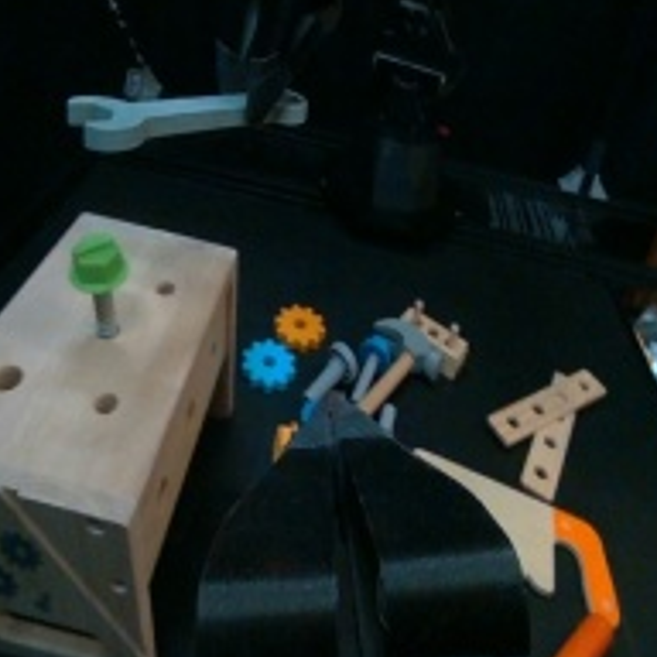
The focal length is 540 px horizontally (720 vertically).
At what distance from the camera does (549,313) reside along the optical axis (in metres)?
0.659

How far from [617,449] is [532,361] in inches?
4.34

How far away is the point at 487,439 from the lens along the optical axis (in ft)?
1.670

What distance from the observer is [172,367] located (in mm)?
323

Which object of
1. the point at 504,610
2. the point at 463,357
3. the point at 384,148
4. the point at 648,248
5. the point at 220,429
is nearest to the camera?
the point at 504,610

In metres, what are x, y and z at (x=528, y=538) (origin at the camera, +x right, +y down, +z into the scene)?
(0.160, 0.127, 0.429)

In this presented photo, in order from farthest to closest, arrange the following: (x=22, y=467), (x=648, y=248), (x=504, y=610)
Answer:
1. (x=648, y=248)
2. (x=22, y=467)
3. (x=504, y=610)

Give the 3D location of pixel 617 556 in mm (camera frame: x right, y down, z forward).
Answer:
(241, 143, 445)

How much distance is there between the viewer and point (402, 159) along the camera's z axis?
713 mm

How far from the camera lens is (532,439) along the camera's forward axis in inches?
20.29

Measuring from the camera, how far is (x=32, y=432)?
0.903 feet

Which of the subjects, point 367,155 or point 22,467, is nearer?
point 22,467

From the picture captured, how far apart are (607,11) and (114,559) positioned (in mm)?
863

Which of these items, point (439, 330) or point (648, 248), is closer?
point (439, 330)

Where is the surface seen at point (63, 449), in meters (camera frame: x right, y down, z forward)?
(-0.137, 0.047, 0.272)

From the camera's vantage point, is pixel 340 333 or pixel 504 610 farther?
pixel 340 333

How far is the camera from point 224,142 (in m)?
0.828

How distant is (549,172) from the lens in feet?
2.995

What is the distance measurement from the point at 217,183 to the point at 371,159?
21.5 cm

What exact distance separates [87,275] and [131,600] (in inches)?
5.37

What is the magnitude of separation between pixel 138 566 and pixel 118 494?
0.034 m

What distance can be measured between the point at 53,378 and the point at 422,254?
499mm

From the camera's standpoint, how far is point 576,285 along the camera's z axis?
0.707 m
